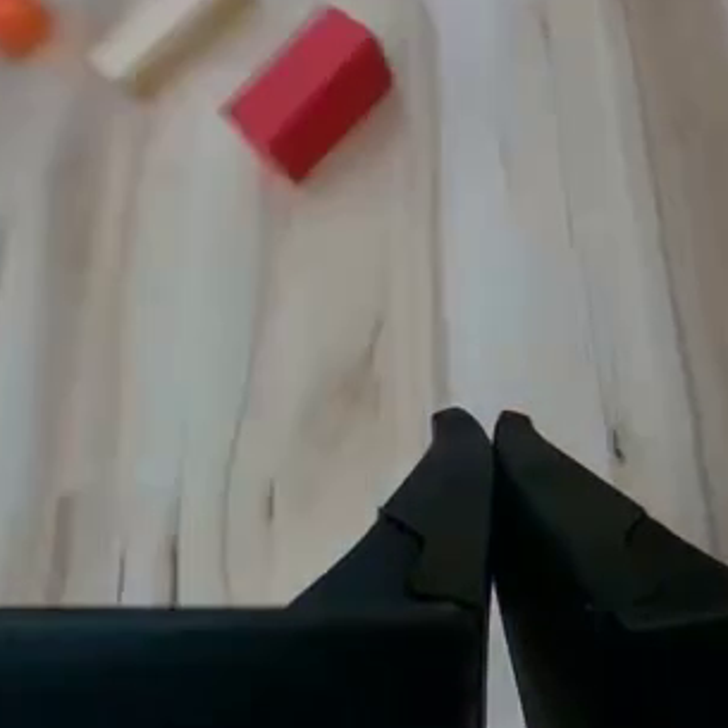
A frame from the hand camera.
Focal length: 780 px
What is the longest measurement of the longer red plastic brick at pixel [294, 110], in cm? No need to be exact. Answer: Physically, the longer red plastic brick at pixel [294, 110] is about 6 cm in length.
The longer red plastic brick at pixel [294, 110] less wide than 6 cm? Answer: yes
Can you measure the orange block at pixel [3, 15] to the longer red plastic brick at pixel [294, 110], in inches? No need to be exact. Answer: A string stretched from the orange block at pixel [3, 15] to the longer red plastic brick at pixel [294, 110] would measure 7 in.
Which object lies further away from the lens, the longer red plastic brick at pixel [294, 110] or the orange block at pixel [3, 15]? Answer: Of the longer red plastic brick at pixel [294, 110] and the orange block at pixel [3, 15], the one sitting further away is the orange block.
